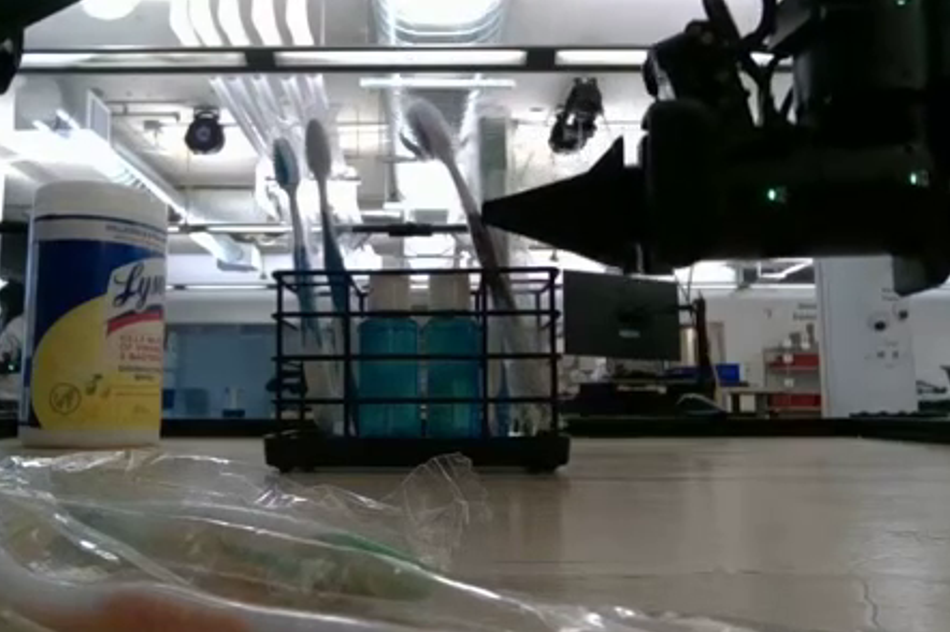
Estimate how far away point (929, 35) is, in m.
0.338
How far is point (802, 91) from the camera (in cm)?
33.9
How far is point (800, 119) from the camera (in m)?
0.356
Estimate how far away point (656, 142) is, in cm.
26.5
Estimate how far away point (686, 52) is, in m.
0.310
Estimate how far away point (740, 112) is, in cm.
32.3
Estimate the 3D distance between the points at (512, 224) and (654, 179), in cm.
10.3
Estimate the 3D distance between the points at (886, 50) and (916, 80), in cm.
1.9
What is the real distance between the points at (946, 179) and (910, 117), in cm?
3.9
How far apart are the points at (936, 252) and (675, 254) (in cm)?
13.7
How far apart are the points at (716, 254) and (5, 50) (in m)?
0.475
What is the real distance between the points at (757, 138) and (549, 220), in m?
0.100
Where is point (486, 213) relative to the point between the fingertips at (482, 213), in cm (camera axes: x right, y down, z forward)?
0.2, 0.1, -0.6
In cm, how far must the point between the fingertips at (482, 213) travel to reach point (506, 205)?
1.6
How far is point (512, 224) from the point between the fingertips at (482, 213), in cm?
2.0
